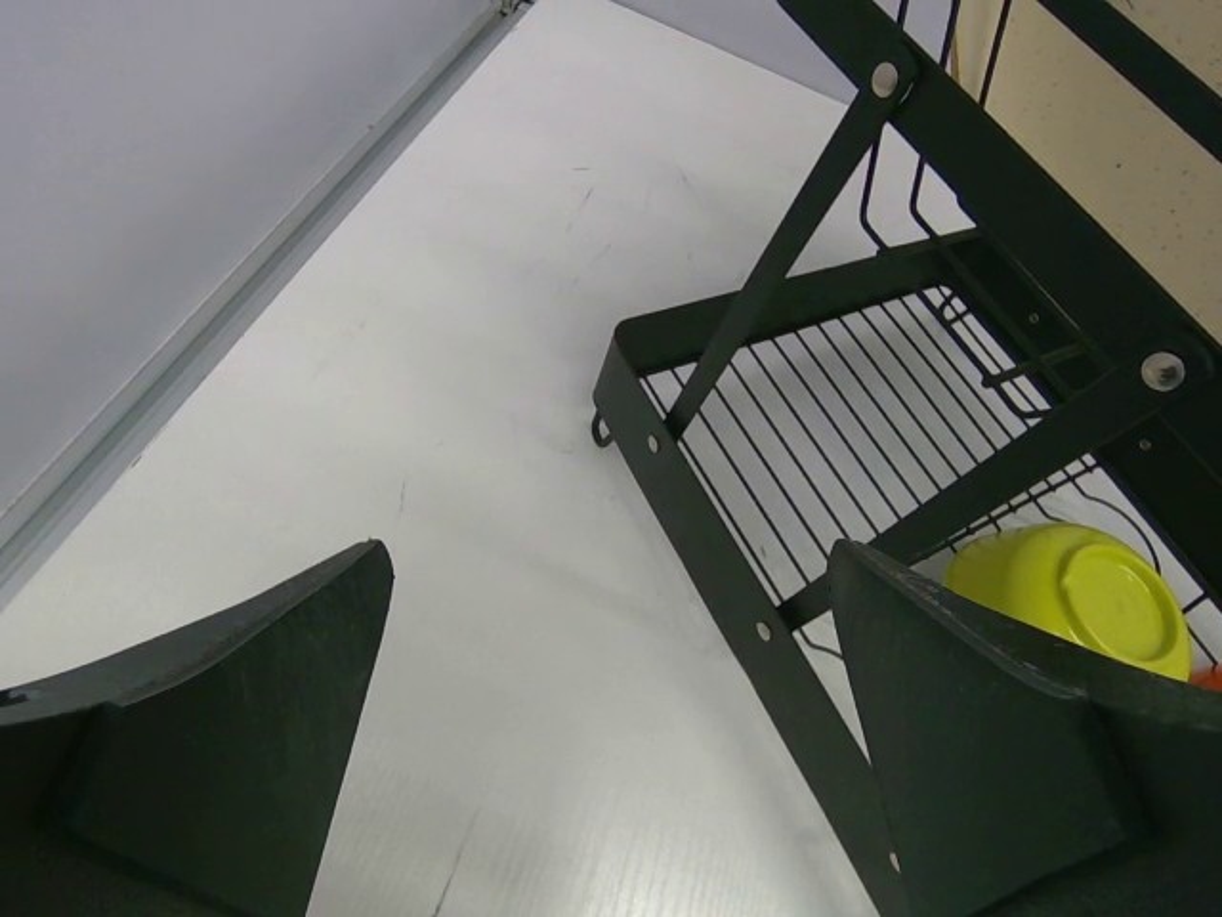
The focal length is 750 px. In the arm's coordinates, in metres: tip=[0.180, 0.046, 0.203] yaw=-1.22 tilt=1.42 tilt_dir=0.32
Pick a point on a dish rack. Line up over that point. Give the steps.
Dish rack: pixel (940, 390)
Spot straight below the gripper: (519, 743)
Error right in the image: about 0.248 m
Error up in the image: about 0.220 m
Image right, in the arm's axes = (cos(yaw), sin(yaw)) = (cos(-1.22), sin(-1.22)) = (0.344, -0.939)
Image up, in the arm's axes = (-sin(yaw), cos(yaw)) = (0.939, 0.344)
Move = error right * image right + error up * image up = 0.248 * (0.344, -0.939) + 0.220 * (0.939, 0.344) = (0.292, -0.157) m
Target = tip + move = (0.180, 0.046) + (0.292, -0.157) = (0.472, -0.111) m
Distance to move = sqrt(0.292^2 + (-0.157)^2) = 0.332 m
Lined up already (within 0.02 m)? 0.332 >= 0.02, so no
